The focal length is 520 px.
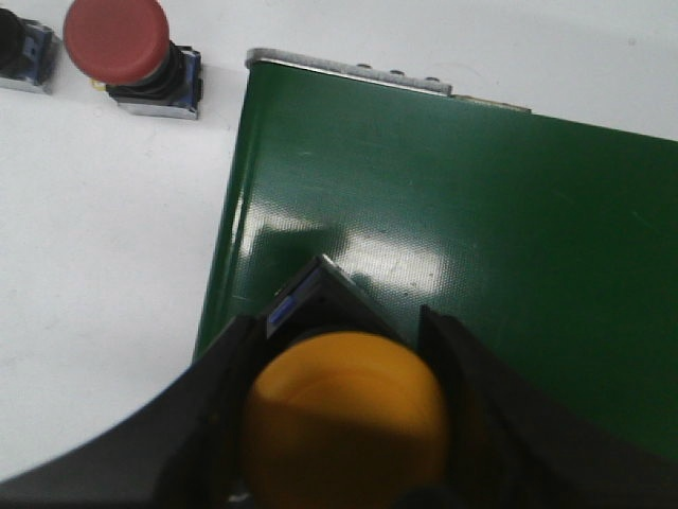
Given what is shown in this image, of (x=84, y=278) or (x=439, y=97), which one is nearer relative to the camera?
(x=439, y=97)

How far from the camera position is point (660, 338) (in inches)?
8.03

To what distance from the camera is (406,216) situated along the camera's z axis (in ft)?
0.66

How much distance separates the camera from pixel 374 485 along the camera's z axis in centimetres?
8.6

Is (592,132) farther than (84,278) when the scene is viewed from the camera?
No

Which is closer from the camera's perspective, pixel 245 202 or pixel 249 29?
pixel 245 202

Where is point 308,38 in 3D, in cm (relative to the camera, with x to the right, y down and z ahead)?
(-1.6, -10.0, 27.0)

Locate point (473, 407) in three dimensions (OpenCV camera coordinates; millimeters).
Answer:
(20, 26, 79)

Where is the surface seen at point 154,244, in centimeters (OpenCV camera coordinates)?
(-9.3, 0.6, 26.3)

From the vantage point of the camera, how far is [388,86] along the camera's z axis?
0.20m

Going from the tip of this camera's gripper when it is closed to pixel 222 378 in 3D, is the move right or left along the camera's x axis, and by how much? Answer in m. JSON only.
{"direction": "left", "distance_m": 0.018}

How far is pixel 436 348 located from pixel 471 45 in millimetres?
219

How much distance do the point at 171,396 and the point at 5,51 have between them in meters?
0.21

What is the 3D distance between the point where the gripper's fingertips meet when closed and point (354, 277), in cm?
8.5

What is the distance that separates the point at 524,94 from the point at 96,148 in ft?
0.72

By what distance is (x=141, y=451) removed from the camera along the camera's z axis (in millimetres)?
62

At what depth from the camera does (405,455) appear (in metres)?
0.09

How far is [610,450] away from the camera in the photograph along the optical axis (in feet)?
0.21

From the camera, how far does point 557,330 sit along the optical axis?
0.664ft

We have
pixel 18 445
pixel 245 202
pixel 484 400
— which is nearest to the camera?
pixel 484 400

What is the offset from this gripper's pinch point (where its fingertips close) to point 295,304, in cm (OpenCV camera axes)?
(-1.1, -1.5, 1.1)

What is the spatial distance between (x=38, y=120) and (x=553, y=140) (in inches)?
9.46

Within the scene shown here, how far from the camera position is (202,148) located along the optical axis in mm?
266

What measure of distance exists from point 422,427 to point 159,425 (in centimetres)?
4.3

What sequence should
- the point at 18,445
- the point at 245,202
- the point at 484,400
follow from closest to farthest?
the point at 484,400
the point at 245,202
the point at 18,445

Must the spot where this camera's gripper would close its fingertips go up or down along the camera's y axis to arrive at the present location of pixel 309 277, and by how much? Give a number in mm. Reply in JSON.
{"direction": "up", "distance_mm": 21}
